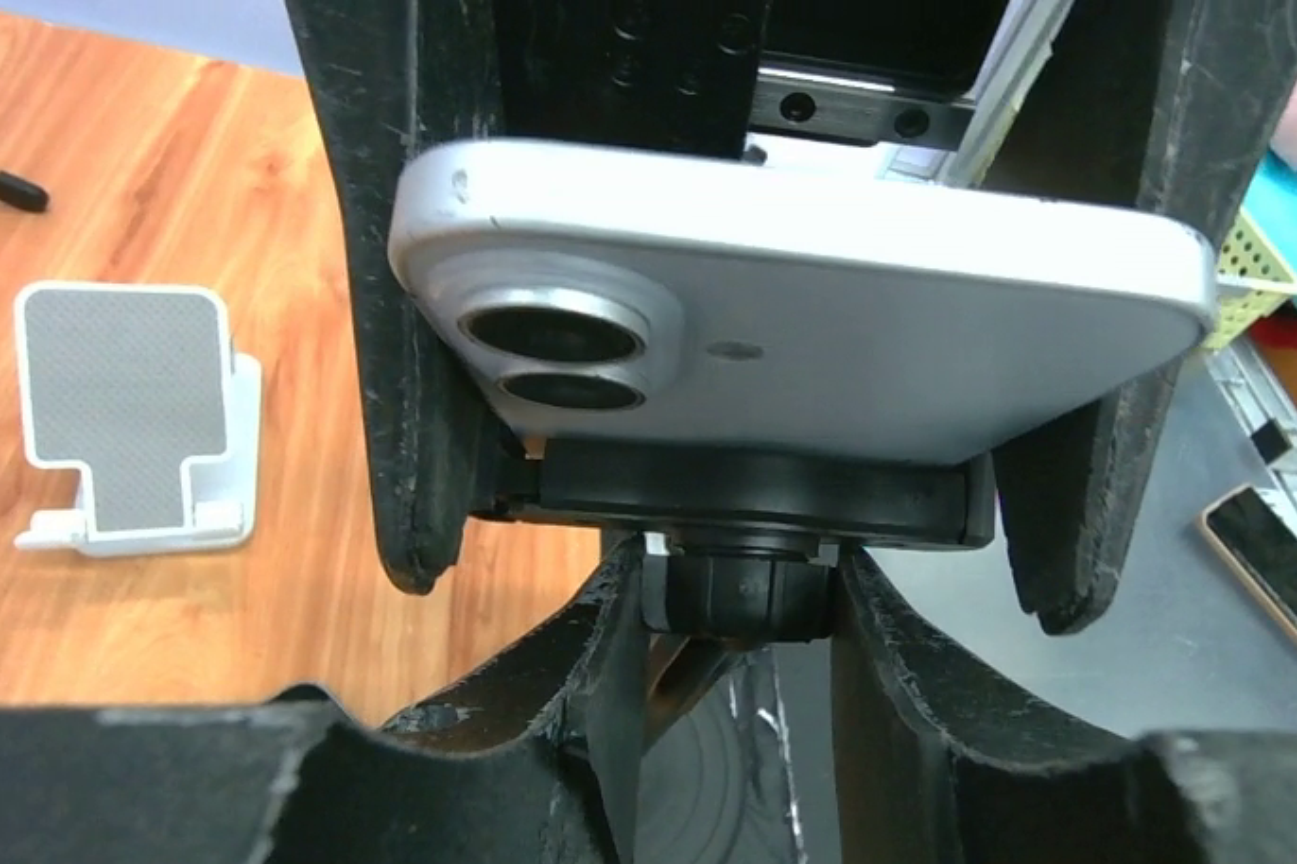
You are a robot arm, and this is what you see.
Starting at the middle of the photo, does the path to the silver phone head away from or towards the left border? away from
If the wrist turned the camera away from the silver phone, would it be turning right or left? left
